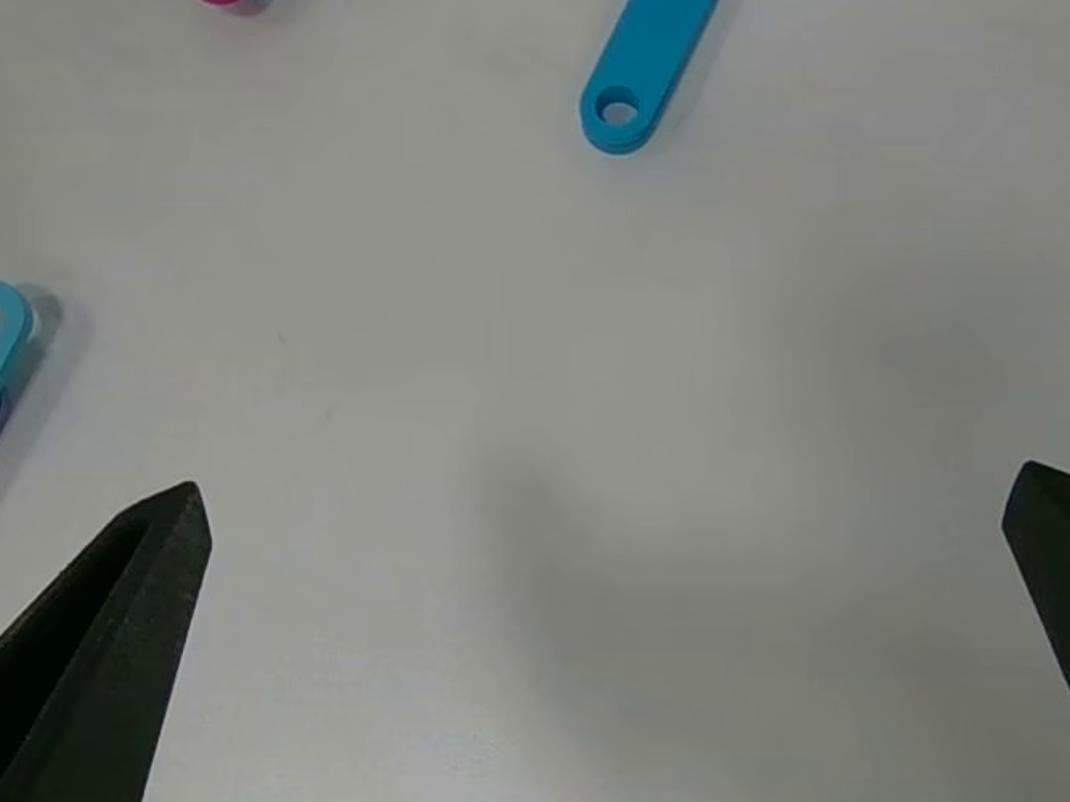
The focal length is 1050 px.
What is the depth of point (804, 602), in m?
0.225
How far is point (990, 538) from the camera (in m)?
0.223
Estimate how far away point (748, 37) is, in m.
0.245
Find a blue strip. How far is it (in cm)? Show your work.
Position in the image: (629, 76)
Edge pixels: (615, 29), (687, 64)
Span in pixels = sqrt((687 - 615)^2 + (64 - 29)^2) = 80 px
Actual span: about 1.9 cm
Depth = focal length * actual span / span in pixels = 1050 * 1.9 / 80 = 24.9 cm
